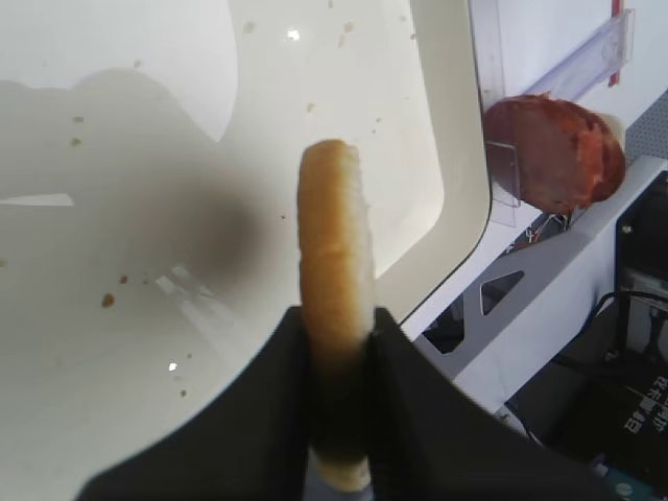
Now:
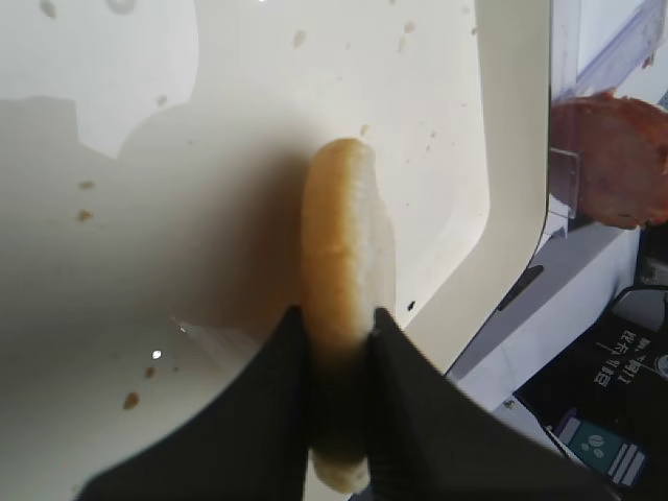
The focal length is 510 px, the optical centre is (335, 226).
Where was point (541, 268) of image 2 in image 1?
[521, 274]
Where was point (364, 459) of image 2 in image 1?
moved
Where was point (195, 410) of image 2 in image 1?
[162, 324]
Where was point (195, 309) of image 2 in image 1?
[162, 235]
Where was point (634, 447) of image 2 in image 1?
out of view
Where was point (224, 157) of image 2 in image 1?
[187, 114]
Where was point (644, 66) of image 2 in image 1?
[610, 84]
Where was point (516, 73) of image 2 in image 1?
[450, 72]
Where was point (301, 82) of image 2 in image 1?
[251, 63]
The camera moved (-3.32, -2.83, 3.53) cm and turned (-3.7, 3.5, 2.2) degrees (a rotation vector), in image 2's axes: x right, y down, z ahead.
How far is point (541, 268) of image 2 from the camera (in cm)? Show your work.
Same point in image 1: (521, 274)
Lens distortion: small
With the camera's turn undone = (521, 274) rotated by (3.7, -3.5, -2.2) degrees = (487, 234)
Shift in x = 487 - 541 = -54 px
Pixels from centre = 487 - 335 = 152 px
Depth = (focal length · move right - pixels from centre · move ahead) / shift = (510 · (-3.32) - 152 · 3.53) / (-54) = (-1693.2 - 536.56) / (-54) = -2229.76 / (-54) = 41.3 cm
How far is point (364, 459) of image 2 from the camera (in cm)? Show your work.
Same point in image 1: it moved, so can't triangulate
Estimated depth ≈ 10.9 cm
